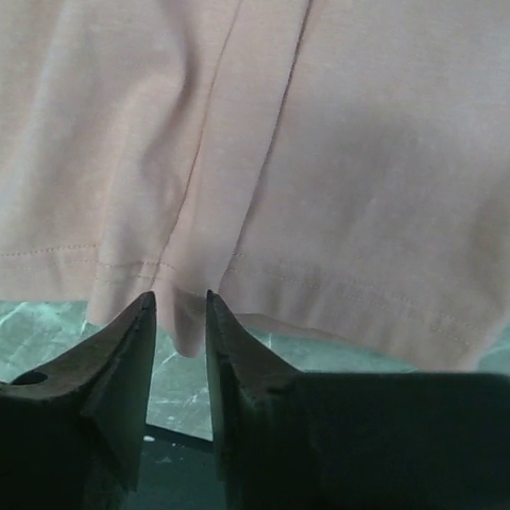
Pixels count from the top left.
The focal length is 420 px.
[INFO] the pink cloth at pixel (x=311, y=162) lateral offset from jaws: 2 inches right
